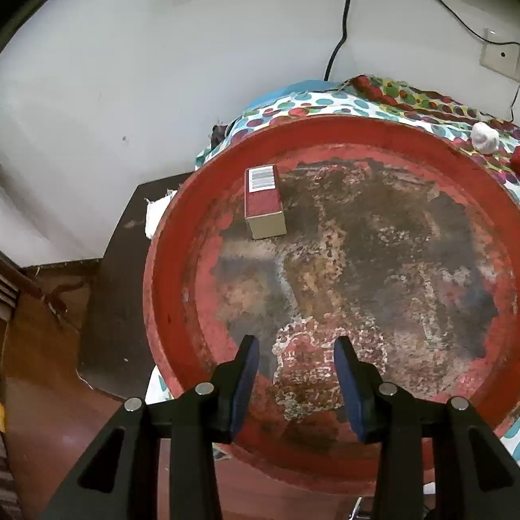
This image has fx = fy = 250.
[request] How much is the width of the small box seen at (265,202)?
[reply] 1.1 in.
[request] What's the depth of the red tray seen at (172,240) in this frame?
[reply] 7.2 in.
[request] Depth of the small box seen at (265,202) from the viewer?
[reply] 7.2 in.
